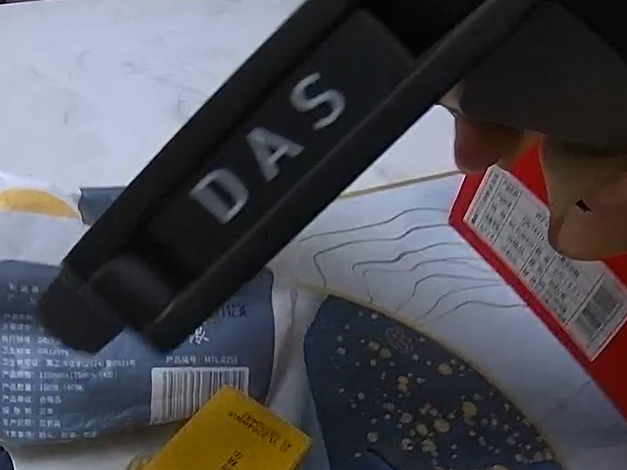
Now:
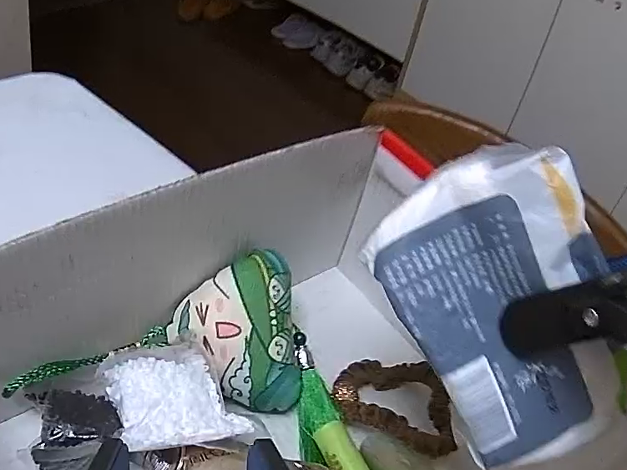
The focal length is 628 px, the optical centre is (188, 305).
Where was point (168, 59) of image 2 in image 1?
hidden
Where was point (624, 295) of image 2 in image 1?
moved
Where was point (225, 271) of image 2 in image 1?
out of view
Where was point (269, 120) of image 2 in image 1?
hidden
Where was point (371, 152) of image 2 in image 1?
out of view
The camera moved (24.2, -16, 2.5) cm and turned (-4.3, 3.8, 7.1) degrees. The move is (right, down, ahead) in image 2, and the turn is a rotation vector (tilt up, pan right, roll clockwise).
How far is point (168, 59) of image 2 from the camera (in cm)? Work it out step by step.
In image 1: hidden, so can't triangulate
Depth by eye: about 211.0 cm
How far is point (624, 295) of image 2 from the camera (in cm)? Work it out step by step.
In image 1: it moved, so can't triangulate
Depth by eye: about 13.8 cm
